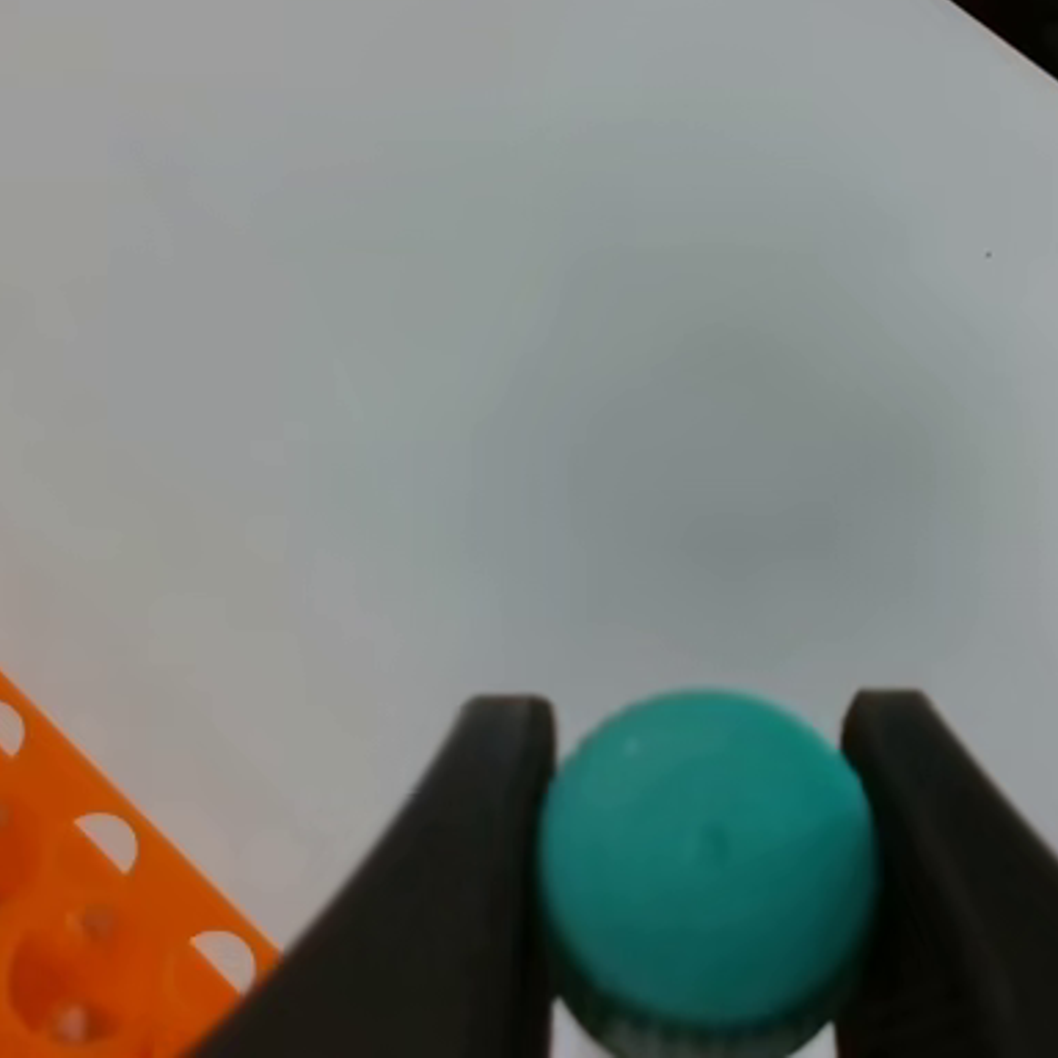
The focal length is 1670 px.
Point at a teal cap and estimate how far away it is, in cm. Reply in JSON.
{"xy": [706, 836], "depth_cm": 9.5}
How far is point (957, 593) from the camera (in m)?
0.465
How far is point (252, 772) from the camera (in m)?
0.385
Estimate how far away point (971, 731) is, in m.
0.440
